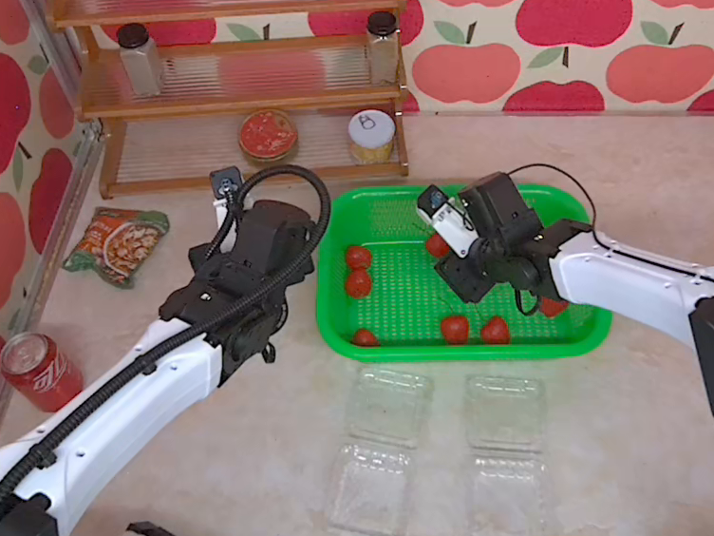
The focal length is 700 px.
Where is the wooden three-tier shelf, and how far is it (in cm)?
(240, 73), 118.4 cm
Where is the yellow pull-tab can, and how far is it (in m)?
(372, 133), 1.125 m
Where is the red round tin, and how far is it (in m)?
(266, 139), 1.140 m
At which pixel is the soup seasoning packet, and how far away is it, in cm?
(118, 243), 104.2 cm
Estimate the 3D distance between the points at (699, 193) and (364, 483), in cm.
69.8
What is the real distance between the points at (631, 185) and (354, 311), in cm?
50.3
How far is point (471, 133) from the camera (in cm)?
121.8
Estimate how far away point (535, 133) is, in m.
1.220
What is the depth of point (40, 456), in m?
0.449
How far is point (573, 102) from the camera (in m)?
1.251
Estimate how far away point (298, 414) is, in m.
0.904
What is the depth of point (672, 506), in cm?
82.7
